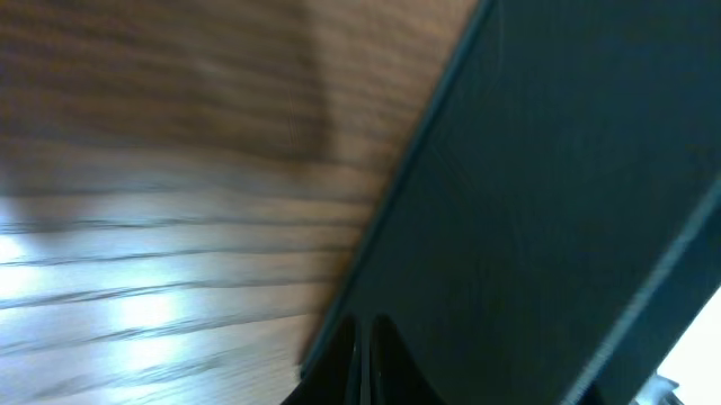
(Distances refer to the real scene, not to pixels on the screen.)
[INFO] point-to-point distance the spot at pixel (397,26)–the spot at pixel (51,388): 0.140 m.
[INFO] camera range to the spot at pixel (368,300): 0.135 m.
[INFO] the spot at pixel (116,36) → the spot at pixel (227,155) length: 0.035 m.
